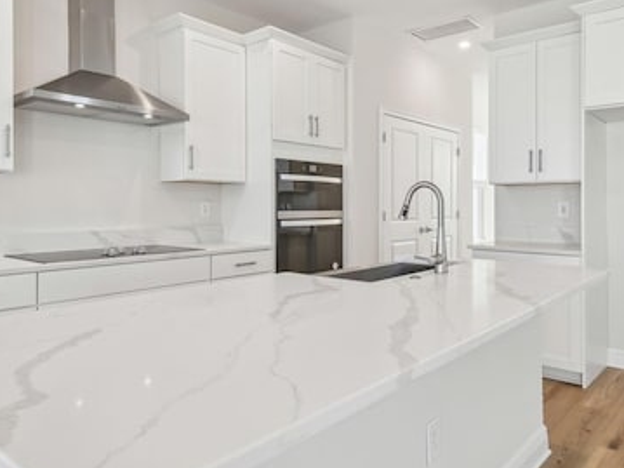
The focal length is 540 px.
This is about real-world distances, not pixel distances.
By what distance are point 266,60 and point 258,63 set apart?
9cm

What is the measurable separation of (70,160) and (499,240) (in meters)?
2.97

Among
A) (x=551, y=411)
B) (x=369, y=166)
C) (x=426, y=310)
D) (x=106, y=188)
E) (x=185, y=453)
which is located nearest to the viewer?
(x=185, y=453)

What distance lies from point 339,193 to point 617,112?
2.05 m

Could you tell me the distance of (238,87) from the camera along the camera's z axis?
12.5 feet

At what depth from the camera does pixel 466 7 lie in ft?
13.0

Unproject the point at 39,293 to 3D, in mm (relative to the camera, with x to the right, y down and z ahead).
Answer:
(-1233, 265, 2580)

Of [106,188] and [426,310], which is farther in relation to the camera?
[106,188]

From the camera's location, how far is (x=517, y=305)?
1.42 meters

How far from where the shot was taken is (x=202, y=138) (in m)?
3.60

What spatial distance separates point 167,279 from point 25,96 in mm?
1167

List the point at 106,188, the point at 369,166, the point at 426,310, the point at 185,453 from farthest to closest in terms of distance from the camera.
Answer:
the point at 369,166 → the point at 106,188 → the point at 426,310 → the point at 185,453

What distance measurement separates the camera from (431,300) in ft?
4.94

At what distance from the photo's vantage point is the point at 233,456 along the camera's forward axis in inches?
24.5

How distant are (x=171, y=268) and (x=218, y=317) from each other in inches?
71.9

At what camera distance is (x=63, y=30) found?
127 inches

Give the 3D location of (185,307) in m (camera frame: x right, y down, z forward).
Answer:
(-0.33, 0.19, 1.47)

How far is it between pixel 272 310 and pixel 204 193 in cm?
268

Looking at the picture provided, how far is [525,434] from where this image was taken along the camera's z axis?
7.11ft

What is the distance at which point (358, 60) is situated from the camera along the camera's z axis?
4380mm

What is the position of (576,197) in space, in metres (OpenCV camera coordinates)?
(1.87, -0.26, 3.65)

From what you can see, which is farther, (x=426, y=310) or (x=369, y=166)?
(x=369, y=166)

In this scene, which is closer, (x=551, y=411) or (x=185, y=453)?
(x=185, y=453)
